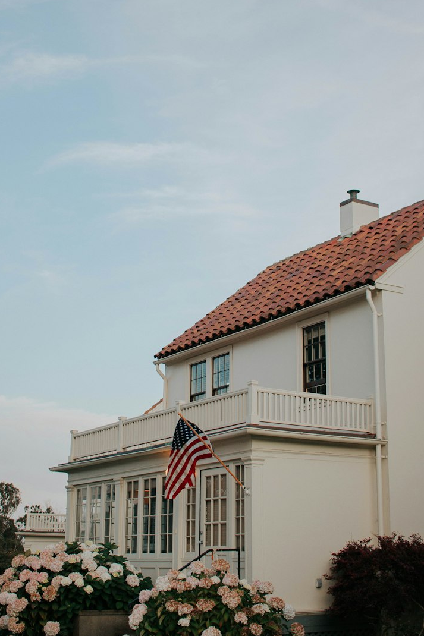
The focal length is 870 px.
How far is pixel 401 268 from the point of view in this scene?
59.5 ft

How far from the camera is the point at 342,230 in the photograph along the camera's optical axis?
75.5 ft

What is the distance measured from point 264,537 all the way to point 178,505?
3.02 metres

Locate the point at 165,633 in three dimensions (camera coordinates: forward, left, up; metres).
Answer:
(12.77, 0.67, -4.53)

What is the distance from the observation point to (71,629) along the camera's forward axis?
1513 cm

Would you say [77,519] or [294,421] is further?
[77,519]

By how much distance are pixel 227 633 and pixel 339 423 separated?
17.6 feet

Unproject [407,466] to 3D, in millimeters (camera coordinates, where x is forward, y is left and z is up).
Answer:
(17197, -3806, -2881)

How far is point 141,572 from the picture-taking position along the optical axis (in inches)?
698

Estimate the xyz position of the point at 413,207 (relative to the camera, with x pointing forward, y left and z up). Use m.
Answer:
(21.07, -4.87, 2.67)

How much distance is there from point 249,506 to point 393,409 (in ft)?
12.6

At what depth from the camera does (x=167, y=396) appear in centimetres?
2478

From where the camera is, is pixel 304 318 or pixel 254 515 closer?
pixel 254 515

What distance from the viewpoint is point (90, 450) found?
73.0ft

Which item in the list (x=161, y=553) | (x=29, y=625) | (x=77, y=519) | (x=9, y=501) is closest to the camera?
(x=29, y=625)

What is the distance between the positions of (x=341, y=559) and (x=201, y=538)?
275cm

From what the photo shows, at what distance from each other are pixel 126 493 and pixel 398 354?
7159mm

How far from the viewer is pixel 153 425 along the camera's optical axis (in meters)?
19.6

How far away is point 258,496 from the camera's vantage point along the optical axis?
1536 cm

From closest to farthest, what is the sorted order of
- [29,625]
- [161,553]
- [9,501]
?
[29,625] < [161,553] < [9,501]

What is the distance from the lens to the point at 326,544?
1601 centimetres

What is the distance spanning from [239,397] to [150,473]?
4016mm
